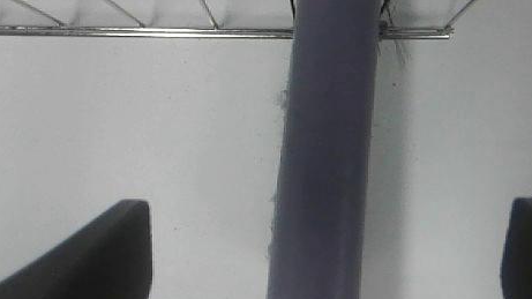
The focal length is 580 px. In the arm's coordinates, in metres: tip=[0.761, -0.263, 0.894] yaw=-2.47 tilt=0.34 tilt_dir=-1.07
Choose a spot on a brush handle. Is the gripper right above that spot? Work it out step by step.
Brush handle: at (328, 121)
Going straight down, the gripper lands at: (313, 187)
Gap right in the image ≈ 0.004 m
Gap up in the image ≈ 0.020 m
Image right, in the arm's axes = (cos(yaw), sin(yaw)) = (cos(-2.47), sin(-2.47)) = (-0.783, -0.622)
Image up, in the arm's axes = (-sin(yaw), cos(yaw)) = (0.622, -0.783)
Move = gap right × image right + gap up × image up = 0.004 × (-0.783, -0.622) + 0.020 × (0.622, -0.783) = (0.009, -0.018) m
New position = tip + move = (0.761, -0.263) + (0.009, -0.018) = (0.770, -0.281) m
Distance to move = √(0.009² + (-0.018)²) = 0.02012 m
Lined up (within 0.02 m)? 0.02012 ≥ 0.02, so no
